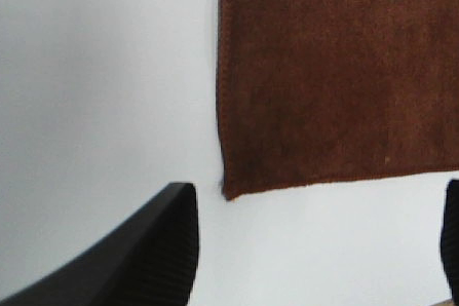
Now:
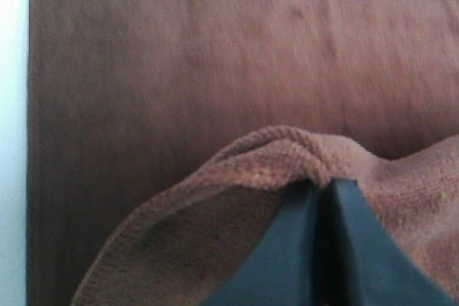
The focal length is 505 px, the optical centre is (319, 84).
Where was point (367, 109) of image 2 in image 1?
out of view
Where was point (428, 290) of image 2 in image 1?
on the gripper
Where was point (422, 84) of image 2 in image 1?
out of view
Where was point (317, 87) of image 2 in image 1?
out of view
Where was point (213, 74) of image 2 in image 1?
out of view
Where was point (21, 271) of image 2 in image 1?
out of view
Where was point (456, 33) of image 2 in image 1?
out of view
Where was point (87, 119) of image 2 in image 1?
out of view
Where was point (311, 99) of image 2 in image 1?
out of view
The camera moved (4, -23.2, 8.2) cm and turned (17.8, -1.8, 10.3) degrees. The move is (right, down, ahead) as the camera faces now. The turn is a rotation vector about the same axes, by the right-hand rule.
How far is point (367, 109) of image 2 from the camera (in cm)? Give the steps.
Match in image 1: out of view, so can't triangulate
Depth by eye ≈ 30.8 cm
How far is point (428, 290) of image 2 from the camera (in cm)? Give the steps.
Match in image 1: it moves with the camera, so can't triangulate
Depth by eye ≈ 7.4 cm
